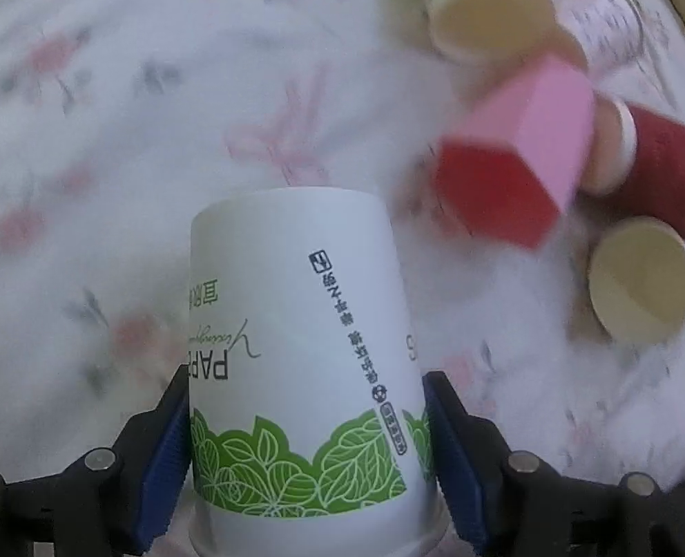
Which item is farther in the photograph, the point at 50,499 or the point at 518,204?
the point at 518,204

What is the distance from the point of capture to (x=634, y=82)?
267mm

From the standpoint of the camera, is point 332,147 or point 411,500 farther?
point 332,147

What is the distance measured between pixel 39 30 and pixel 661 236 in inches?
12.85

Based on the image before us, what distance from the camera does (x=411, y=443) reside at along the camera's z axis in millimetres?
84

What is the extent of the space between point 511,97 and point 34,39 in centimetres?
21.9

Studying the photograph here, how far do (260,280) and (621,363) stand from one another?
25.2 cm

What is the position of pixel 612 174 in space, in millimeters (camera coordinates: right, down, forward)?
(146, -54, 190)

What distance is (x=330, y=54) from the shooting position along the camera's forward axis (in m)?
0.186

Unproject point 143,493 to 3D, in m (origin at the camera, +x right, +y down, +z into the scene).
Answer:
(-0.036, 0.040, 0.065)

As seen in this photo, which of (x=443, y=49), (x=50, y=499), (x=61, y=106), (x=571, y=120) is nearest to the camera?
(x=50, y=499)

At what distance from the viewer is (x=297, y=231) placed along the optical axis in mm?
85

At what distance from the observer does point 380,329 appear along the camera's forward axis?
87mm

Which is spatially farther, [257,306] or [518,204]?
[518,204]

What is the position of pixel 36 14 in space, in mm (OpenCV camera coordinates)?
(-137, -120, 128)

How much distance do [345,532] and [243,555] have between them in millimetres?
22

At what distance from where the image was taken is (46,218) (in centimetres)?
13.2

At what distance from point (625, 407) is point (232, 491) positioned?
0.861 feet

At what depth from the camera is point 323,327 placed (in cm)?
8.1

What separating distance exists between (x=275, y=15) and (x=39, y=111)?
120mm

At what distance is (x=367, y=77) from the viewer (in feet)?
0.630

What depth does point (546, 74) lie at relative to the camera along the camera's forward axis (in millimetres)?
178

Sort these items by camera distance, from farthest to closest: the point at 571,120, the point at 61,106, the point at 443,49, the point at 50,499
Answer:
the point at 443,49 → the point at 571,120 → the point at 61,106 → the point at 50,499
